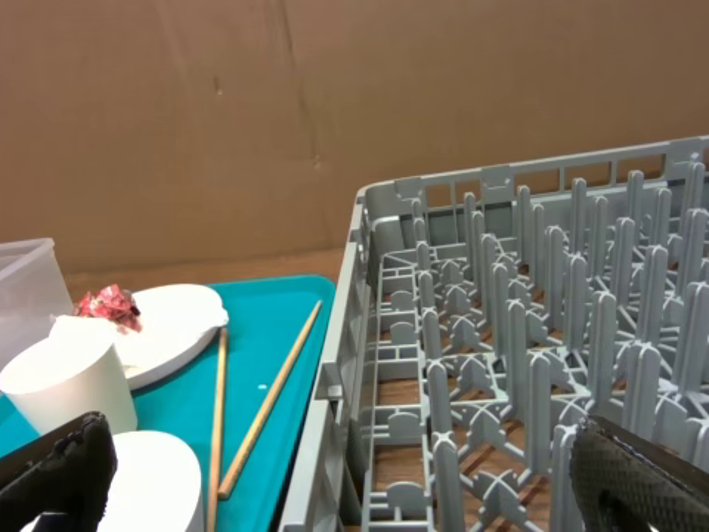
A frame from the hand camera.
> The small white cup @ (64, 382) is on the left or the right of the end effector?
left
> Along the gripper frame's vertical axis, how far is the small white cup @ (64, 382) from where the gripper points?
12.9 cm down
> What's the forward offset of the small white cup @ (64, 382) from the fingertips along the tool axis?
17.9 cm
